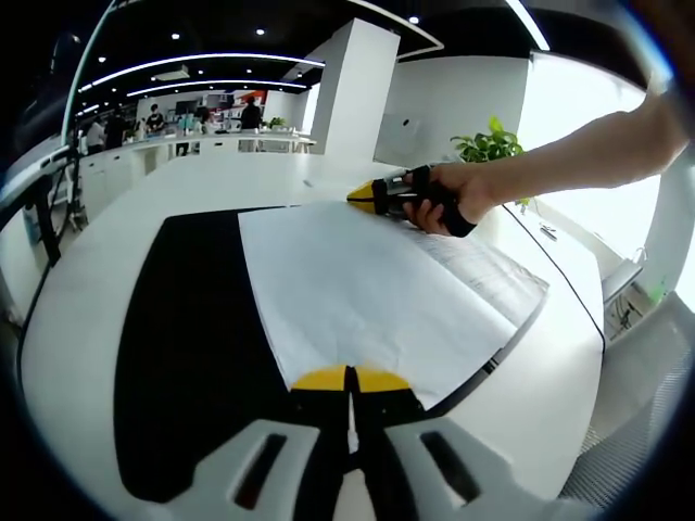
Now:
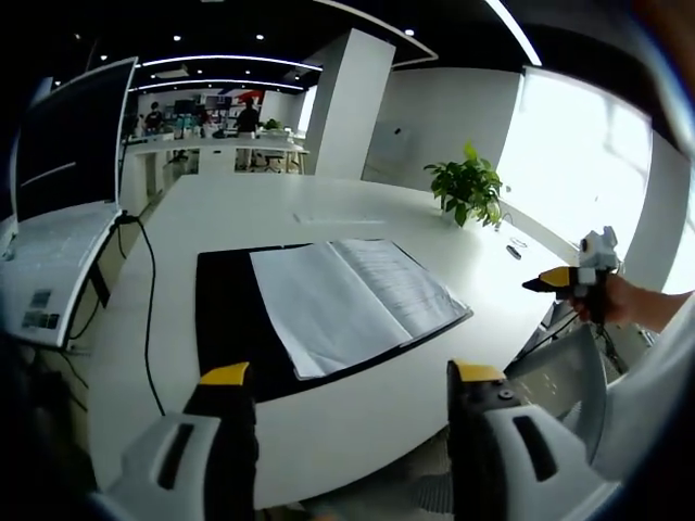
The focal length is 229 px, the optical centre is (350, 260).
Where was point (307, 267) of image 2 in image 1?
[326, 228]
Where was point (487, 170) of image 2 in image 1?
[516, 144]
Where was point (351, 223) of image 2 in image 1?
hidden
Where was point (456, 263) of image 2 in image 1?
[507, 237]
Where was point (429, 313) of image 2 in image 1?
[516, 291]
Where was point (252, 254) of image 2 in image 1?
[241, 215]
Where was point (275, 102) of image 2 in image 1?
[278, 102]
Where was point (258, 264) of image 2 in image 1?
[248, 226]
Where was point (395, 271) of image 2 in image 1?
[452, 238]
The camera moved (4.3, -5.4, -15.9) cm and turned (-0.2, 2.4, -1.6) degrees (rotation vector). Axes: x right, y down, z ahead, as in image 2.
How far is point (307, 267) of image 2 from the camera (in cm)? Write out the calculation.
Same point in image 1: (326, 228)
Lens distortion: small
Without the rotation = (326, 228) rotated by (0.2, -2.4, 1.6) degrees = (317, 226)
Disparity in y = 226 - 267 = -41 px
Pixels from centre = 226 - 260 = -34 px
Depth = (focal length × move down - pixels from centre × move ahead) / disparity = (229 × (-5.4) - (-34) × (-15.9)) / (-41) = (-1236.6 - 540.6) / (-41) = -1777.2 / (-41) = 43.3 cm
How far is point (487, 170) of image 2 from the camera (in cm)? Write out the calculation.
Same point in image 1: (516, 144)
Lens distortion: too large to triangulate
Depth by eye ≈ 83.4 cm
